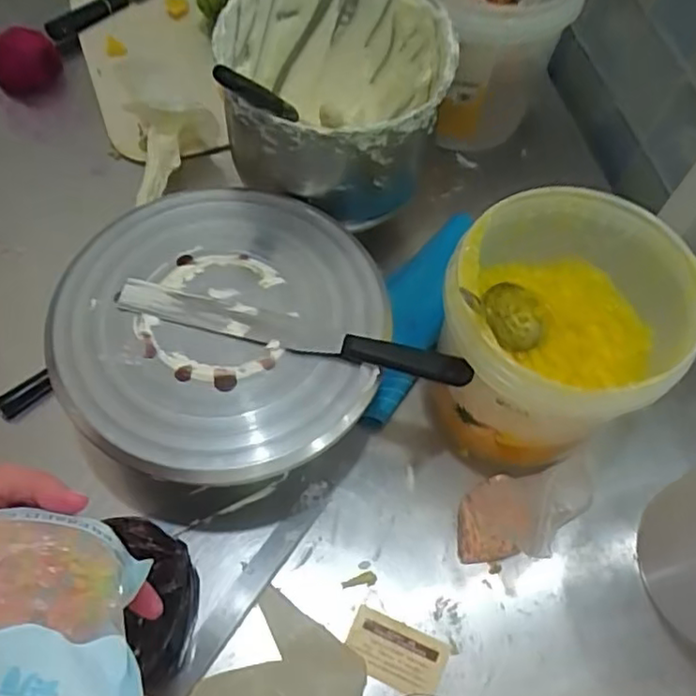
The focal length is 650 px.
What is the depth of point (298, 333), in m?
0.55
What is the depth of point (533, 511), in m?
0.57
